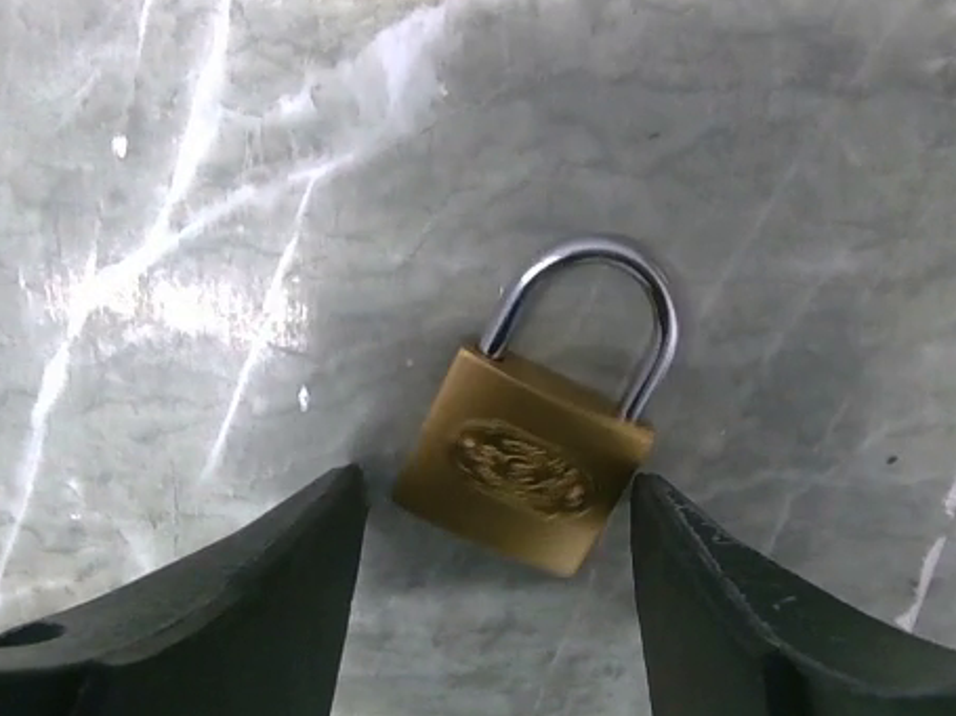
Input: In a Cartesian frame with y pointing up over the image, would subtracting the y of the brass padlock seen at (524, 462) from the y of the silver shackle seen at (618, 253) give a positive or negative number?
Output: positive
Input: If the items were numbered upward starting from the bottom of the picture, which of the silver shackle seen at (618, 253) or the brass padlock seen at (524, 462) gets the larger number?
Output: the silver shackle
